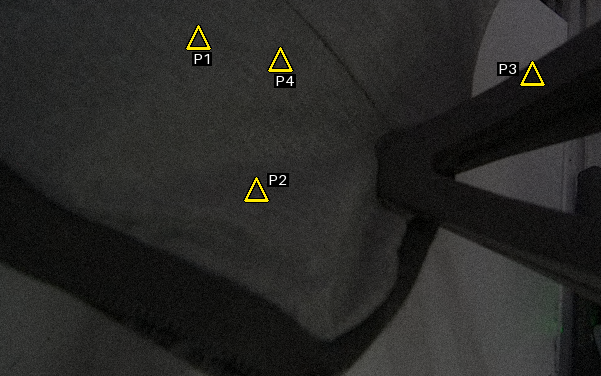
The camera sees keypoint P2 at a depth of 8.6 cm.
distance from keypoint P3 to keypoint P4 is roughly 5.7 cm
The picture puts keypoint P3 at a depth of 9.0 cm.
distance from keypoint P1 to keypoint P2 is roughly 3.2 cm
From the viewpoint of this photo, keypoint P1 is 8.6 cm away.
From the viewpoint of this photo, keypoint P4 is 9.4 cm away.
